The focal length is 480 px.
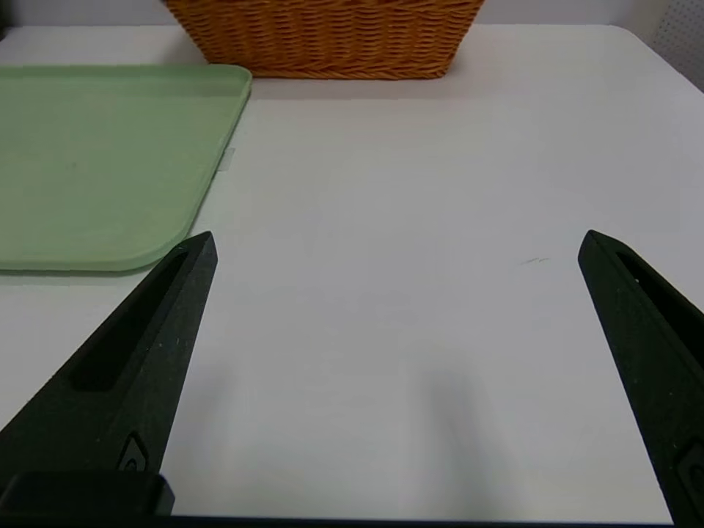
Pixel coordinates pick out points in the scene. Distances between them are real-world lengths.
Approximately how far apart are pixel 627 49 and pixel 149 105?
0.498m

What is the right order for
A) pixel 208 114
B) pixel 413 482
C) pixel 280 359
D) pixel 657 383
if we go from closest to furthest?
pixel 657 383 → pixel 413 482 → pixel 280 359 → pixel 208 114

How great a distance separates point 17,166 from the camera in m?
0.327

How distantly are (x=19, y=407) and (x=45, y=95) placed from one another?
33.3 centimetres

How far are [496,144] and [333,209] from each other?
0.476 ft

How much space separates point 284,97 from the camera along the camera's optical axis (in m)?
0.425

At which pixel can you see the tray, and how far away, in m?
[44, 162], 0.330 m

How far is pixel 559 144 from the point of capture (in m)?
0.357

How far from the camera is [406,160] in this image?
339 millimetres

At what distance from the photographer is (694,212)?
29.0 cm

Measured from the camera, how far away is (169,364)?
3.75 inches

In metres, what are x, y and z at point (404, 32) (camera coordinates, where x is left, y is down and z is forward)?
(-0.045, -0.198, 0.409)

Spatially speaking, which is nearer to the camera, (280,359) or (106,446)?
(106,446)

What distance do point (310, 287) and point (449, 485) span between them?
0.115m

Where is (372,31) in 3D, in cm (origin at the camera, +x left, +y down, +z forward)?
(-1.7, -19.8, 40.8)

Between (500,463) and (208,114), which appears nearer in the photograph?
(500,463)

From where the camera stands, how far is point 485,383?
0.200m

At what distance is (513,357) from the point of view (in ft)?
0.687
